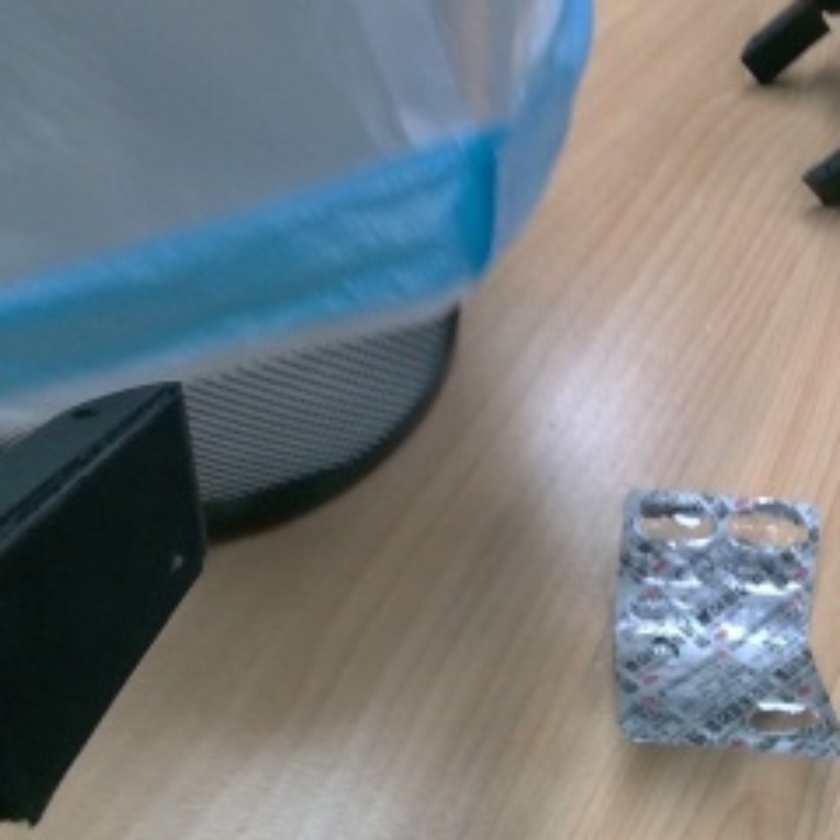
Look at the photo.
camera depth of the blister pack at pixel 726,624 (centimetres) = 22.6
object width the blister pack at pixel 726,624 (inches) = 2.3
